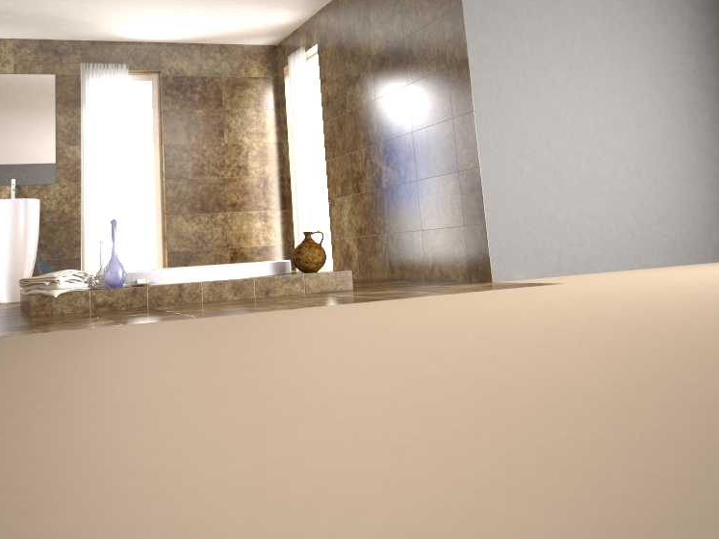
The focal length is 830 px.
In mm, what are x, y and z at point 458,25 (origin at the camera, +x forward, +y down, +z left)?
(5346, -1589, -666)

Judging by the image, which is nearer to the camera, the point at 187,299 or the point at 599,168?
the point at 187,299

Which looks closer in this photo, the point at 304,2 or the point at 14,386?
the point at 14,386

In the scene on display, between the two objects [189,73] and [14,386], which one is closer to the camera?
[14,386]

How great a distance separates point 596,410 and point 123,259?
7.27m

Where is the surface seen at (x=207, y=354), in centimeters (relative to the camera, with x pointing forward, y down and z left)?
(238, 23, 42)

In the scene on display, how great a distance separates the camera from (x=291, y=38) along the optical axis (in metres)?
8.32

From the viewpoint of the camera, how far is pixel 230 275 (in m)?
5.44

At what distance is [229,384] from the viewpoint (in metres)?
1.80

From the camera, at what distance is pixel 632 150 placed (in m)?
5.79

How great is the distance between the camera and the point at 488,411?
4.46ft

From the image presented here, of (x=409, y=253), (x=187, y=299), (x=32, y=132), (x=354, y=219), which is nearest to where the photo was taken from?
(x=187, y=299)

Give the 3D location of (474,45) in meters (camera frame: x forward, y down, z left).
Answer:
(5.30, -1.44, -0.76)

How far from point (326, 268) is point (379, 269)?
1.91 m

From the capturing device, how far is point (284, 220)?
879 centimetres

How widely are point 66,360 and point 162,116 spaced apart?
6.21 meters

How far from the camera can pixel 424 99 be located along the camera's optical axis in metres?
5.86

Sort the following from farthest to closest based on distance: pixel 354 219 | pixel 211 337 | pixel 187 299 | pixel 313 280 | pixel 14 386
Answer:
1. pixel 354 219
2. pixel 313 280
3. pixel 187 299
4. pixel 211 337
5. pixel 14 386

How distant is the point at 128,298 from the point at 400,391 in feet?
12.3

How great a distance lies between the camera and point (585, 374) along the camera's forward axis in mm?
1642

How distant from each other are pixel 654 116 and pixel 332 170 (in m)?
2.86

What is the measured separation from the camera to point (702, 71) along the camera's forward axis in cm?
607

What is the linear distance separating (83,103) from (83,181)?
0.77 m
